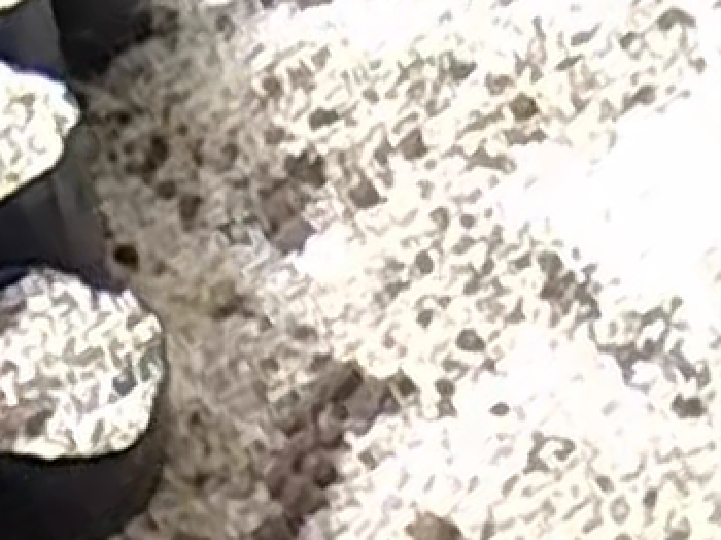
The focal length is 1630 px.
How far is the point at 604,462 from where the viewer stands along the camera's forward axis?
2.237 feet

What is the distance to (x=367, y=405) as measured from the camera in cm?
77.9

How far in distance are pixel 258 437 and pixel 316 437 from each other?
0.027m

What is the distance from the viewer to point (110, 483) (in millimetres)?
732

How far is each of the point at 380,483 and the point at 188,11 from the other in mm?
334

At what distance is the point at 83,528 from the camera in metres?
0.729

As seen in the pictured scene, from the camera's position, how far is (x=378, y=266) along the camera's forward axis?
2.685 feet

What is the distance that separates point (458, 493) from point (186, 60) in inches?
12.84

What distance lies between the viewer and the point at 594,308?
2.458 feet

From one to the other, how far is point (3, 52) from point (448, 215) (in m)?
0.236

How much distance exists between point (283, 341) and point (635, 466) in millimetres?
206

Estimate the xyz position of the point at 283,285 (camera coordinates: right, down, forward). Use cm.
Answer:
(-3.9, 0.8, 83.4)

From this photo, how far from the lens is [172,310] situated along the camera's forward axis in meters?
0.808

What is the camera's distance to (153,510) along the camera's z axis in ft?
2.429

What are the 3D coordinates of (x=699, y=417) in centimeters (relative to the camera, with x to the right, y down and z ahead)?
(13.9, 6.0, 69.3)

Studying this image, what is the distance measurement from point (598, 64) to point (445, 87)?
0.272ft

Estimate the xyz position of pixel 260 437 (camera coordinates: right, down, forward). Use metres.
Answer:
(-0.047, 0.078, 0.769)

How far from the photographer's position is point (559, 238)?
781mm
